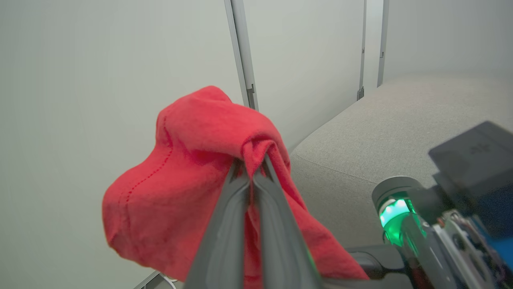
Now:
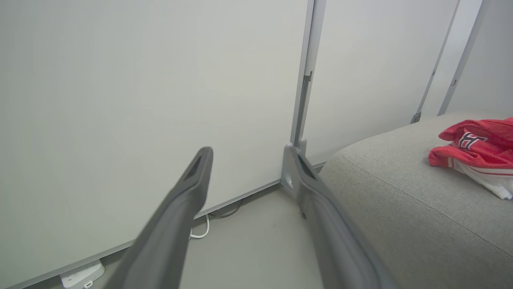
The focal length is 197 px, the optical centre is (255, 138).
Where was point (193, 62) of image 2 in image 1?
[133, 110]
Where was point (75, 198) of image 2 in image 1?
[52, 274]
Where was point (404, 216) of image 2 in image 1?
[353, 195]
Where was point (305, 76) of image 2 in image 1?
[248, 89]
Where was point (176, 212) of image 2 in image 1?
on the gripper
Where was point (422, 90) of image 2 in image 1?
[358, 68]
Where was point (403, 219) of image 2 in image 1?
[354, 198]
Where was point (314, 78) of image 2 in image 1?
[256, 90]
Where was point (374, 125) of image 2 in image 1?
[325, 111]
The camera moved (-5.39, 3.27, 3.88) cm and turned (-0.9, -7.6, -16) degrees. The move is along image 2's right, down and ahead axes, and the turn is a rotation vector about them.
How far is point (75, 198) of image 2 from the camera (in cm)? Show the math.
Match in image 1: (52, 274)
Lens distortion: too large to triangulate
Depth by eye: about 42.3 cm
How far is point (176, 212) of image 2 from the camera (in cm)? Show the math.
Match in image 1: it moves with the camera, so can't triangulate
Depth by eye: about 7.0 cm
